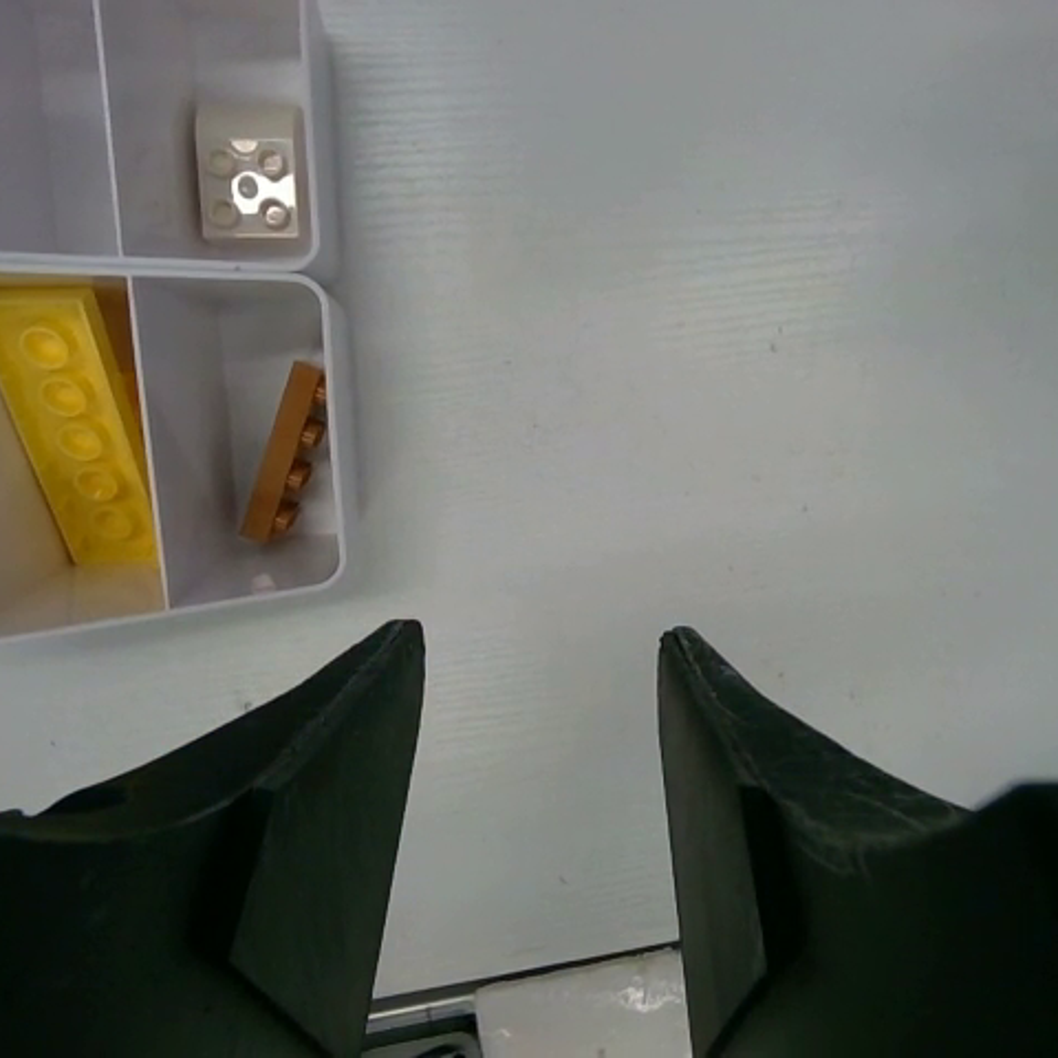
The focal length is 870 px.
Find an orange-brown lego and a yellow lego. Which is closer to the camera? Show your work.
Orange-brown lego: at (283, 452), depth ~ 29.0 cm
Yellow lego: at (65, 419), depth ~ 26.0 cm
Compare the depths: 26.0 < 29.0
Closer: yellow lego
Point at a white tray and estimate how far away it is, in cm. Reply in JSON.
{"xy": [329, 386], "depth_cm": 25.6}
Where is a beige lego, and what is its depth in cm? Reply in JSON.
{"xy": [250, 173], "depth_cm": 28.3}
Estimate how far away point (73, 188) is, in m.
0.293
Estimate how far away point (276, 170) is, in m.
0.283
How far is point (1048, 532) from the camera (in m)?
0.378
